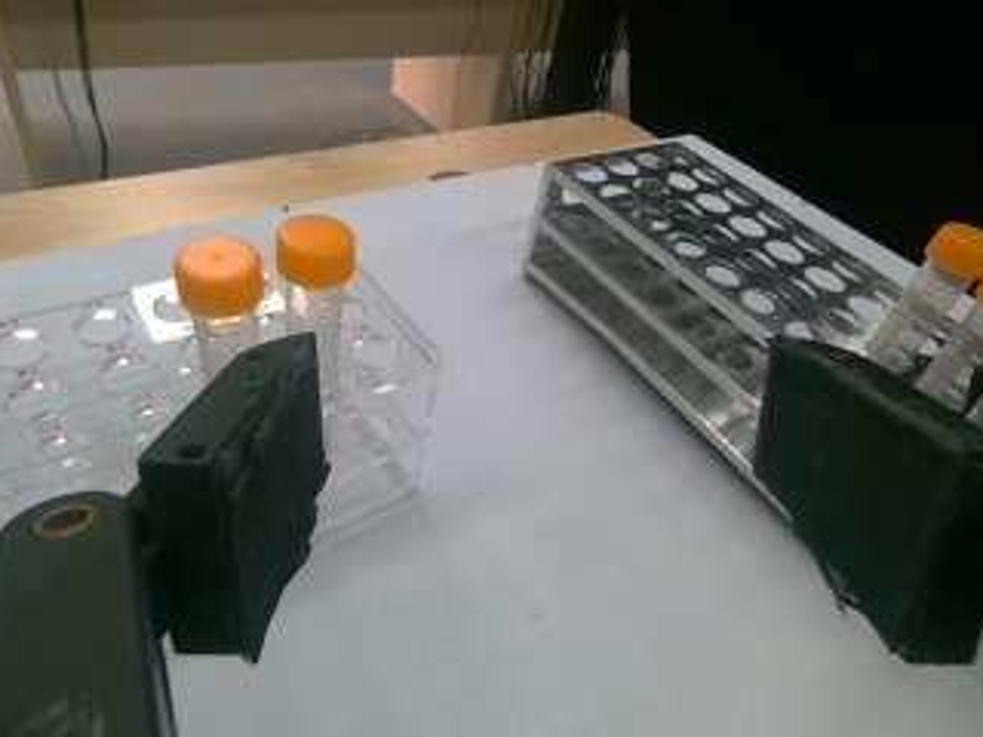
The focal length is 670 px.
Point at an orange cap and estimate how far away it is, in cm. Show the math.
Position in the image: (216, 262)
Edges: (176, 276), (262, 276)
Span in the image = 262 - 176 = 86 px
True span: about 2.0 cm
Distance = focal length * true span / span in the image = 670 * 2.0 / 86 = 15.6 cm
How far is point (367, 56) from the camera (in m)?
1.58
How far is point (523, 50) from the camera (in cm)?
175.9
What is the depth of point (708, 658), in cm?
24.0
